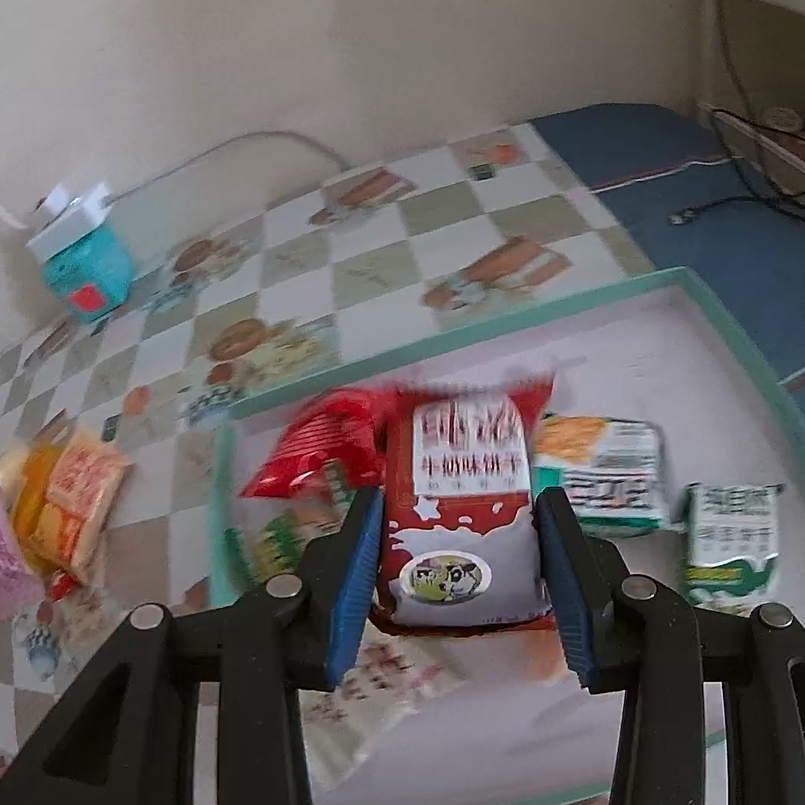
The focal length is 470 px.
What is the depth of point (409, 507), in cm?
11.3
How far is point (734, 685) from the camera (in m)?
0.059
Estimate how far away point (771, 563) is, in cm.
15.4
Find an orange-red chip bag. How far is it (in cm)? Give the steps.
Position in the image: (461, 557)
Opposite edges: (385, 505), (532, 507)
Size in the image = sqrt((532 - 385)**2 + (507 - 505)**2) = 147 px
Physical size ~ 3.6 cm
Distance from the camera = focal length * physical size / size in the image = 470 * 3.6 / 147 = 11.5 cm
